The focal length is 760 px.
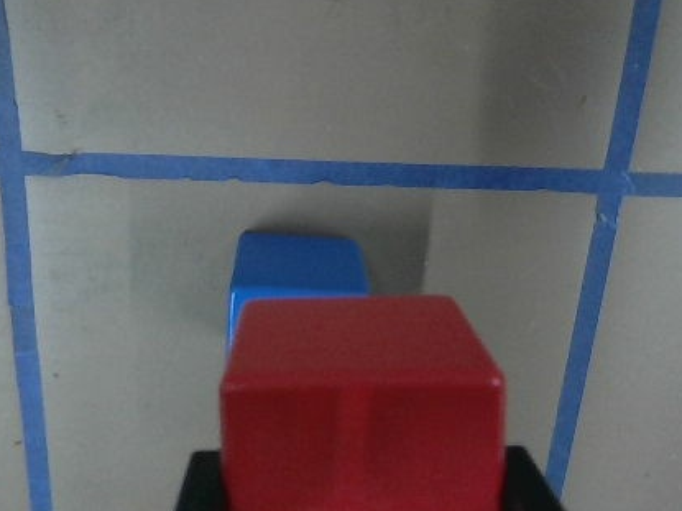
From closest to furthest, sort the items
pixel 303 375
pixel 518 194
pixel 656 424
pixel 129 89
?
1. pixel 303 375
2. pixel 129 89
3. pixel 518 194
4. pixel 656 424

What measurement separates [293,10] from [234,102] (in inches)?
1.60

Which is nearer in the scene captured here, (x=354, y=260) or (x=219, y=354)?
(x=354, y=260)

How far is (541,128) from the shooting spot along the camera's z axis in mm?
297

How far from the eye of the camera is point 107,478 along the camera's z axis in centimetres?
35.1

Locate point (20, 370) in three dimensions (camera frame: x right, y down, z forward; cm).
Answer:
(-13.8, 5.0, 32.5)

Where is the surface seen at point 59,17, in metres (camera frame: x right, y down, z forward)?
(-0.102, -0.086, 0.268)

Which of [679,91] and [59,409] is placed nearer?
[679,91]

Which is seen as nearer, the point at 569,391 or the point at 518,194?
the point at 518,194

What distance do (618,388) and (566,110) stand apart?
0.13 metres

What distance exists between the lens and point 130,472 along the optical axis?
35.0 centimetres

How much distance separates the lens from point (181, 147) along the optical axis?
0.953 feet

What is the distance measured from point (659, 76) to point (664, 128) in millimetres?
21

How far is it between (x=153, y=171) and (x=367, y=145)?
0.275 ft

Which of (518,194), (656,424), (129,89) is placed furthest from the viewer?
(656,424)

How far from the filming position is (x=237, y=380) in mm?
133

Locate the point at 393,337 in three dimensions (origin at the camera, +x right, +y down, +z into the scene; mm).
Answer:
(10, 16, 152)

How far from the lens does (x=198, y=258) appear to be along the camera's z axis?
1.016ft

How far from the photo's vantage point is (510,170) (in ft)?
0.99

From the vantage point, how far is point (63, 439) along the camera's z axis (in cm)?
34.1

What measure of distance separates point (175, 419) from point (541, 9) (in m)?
0.23

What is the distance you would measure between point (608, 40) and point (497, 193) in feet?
0.23

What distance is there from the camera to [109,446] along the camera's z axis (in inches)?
13.53
